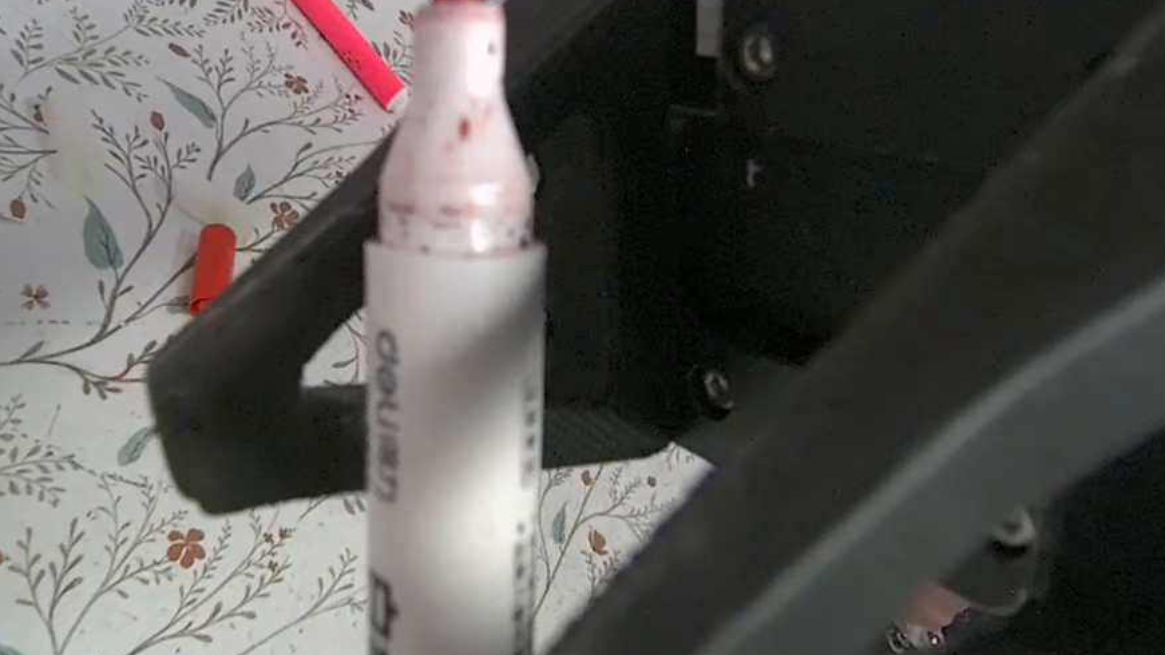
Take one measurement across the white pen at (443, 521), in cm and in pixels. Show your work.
Real span ≈ 1.5 cm
Edge pixels: (365, 521), (534, 521)
Span in pixels = 534 - 365 = 169 px
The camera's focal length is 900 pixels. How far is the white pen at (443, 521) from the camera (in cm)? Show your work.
Distance = focal length × real span / span in pixels = 900 × 1.5 / 169 = 8.0 cm
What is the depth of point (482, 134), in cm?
7.4
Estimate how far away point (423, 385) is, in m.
0.075
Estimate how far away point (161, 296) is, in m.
0.361
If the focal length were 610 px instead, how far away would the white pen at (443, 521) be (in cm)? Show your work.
Distance = focal length × real span / span in pixels = 610 × 1.5 / 169 = 5.4 cm
